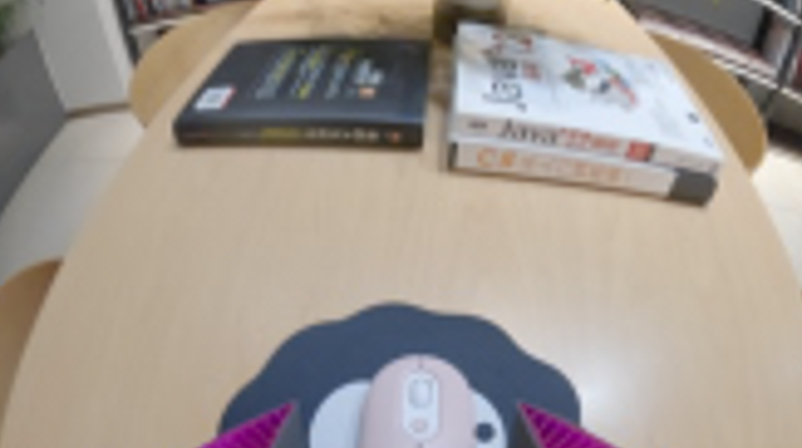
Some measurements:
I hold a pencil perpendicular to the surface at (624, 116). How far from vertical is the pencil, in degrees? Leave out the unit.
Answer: 1
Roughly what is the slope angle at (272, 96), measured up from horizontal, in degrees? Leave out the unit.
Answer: 0
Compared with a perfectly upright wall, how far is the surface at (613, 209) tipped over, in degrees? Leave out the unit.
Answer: 90
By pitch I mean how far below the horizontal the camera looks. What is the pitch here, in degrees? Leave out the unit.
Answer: 49
